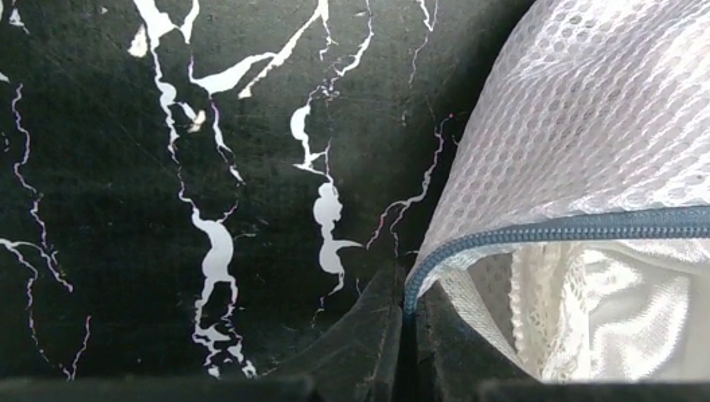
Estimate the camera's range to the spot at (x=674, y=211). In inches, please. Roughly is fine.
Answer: It's about 4 inches away.
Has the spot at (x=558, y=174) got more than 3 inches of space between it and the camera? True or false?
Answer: true
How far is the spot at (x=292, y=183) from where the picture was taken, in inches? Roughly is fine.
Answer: Depth: 7 inches.
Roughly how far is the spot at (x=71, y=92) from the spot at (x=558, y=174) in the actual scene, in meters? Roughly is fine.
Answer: I'd say 0.12 meters.
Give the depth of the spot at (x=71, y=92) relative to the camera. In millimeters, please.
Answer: The depth is 151 millimeters.
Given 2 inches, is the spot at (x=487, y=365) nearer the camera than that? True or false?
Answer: false
